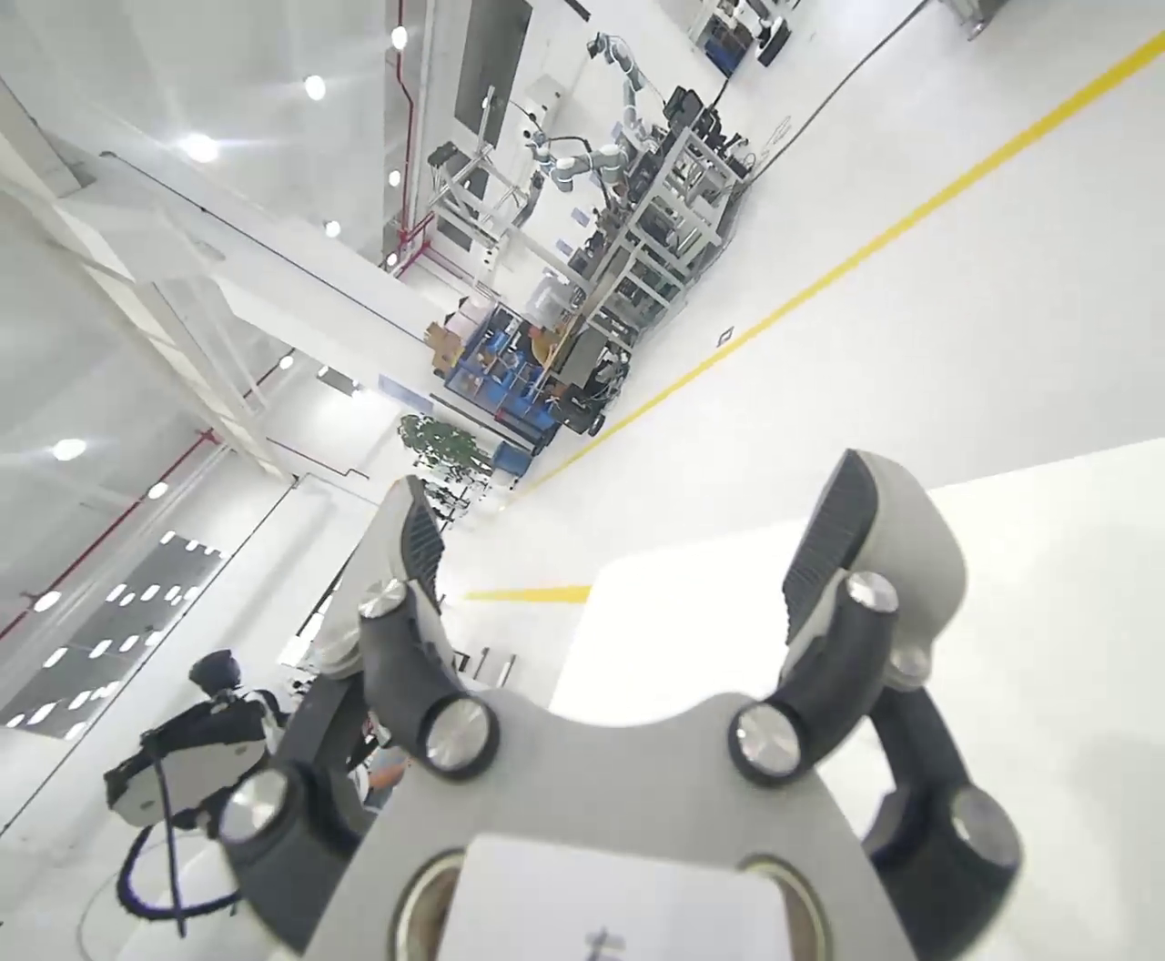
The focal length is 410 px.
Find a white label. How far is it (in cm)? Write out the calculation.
Location: (528, 899)
Edge pixels: (454, 898), (782, 898)
Size in pixels = 782 − 454 = 328 px
Real size ≈ 3.4 cm
Distance = focal length × real size / size in pixels = 410 × 3.4 / 328 = 4.2 cm
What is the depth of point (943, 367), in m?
1.189
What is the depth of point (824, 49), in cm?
376.2
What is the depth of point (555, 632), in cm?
243.9
